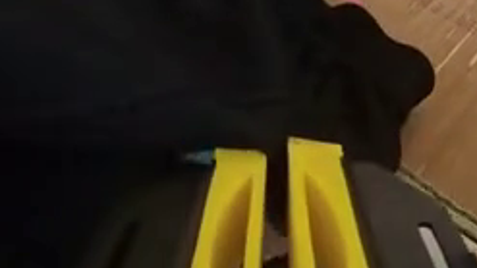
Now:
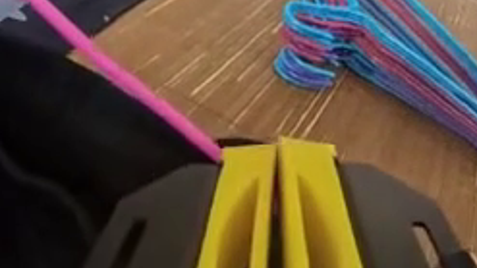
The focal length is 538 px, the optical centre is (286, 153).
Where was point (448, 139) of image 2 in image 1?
out of view
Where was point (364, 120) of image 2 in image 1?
out of view
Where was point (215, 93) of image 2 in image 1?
out of view
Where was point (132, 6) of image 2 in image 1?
out of view
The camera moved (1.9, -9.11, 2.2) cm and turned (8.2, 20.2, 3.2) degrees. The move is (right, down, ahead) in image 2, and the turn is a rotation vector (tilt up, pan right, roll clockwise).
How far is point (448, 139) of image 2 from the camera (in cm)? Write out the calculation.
In image 1: out of view, so can't triangulate
Depth ≈ 62.7 cm
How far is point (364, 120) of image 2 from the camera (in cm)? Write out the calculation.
In image 1: out of view, so can't triangulate
Depth ≈ 60.0 cm
